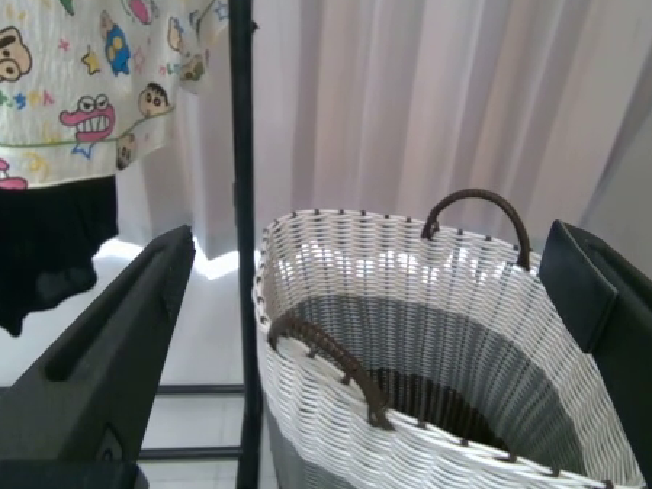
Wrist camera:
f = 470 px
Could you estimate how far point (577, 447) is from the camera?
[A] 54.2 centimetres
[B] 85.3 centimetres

[A]

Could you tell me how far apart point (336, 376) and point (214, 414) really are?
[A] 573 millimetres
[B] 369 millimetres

[A]

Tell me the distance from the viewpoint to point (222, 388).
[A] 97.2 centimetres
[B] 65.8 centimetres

[A]

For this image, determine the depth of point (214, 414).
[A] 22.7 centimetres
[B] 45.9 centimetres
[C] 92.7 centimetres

[C]

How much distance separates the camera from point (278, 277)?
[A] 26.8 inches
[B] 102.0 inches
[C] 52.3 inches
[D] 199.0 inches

[A]

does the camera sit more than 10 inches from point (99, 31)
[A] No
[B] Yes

[B]

